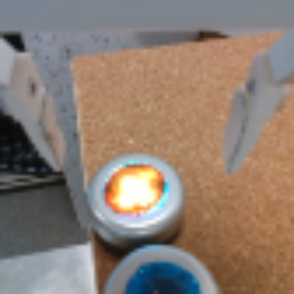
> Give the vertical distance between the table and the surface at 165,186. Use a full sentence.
The surface at 165,186 is 3.9 centimetres above the table.
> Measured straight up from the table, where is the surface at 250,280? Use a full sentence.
Relative to the table, the height of the surface at 250,280 is 0.0 centimetres.
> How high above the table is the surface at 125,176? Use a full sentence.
The surface at 125,176 is 4.2 centimetres above the table.
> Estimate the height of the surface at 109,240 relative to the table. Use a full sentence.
Measured up from the table, the surface at 109,240 is at 2.2 centimetres.
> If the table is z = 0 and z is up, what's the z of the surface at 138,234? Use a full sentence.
Relative to the table, the height of the surface at 138,234 is 3.4 centimetres.
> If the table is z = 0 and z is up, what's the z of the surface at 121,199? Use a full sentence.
Relative to the table, the height of the surface at 121,199 is 4.2 centimetres.
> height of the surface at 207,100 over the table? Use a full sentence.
The surface at 207,100 is 0.0 centimetres above the table.
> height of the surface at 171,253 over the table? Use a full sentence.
Measured up from the table, the surface at 171,253 is at 3.9 centimetres.
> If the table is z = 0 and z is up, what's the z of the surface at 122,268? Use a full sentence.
Measured up from the table, the surface at 122,268 is at 4.1 centimetres.
